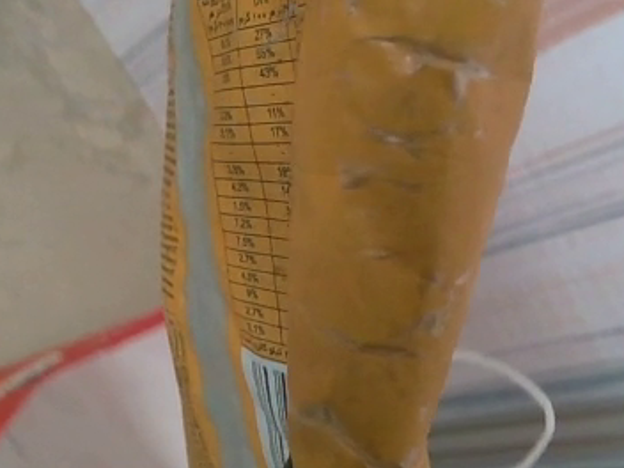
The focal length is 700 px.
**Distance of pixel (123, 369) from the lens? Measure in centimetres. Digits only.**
26.0

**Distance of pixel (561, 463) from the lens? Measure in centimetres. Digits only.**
53.3

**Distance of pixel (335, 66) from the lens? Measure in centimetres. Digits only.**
6.1

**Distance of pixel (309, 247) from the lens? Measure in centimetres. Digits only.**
6.6

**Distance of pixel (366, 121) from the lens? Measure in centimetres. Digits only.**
6.0

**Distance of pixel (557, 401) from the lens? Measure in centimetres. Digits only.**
55.6

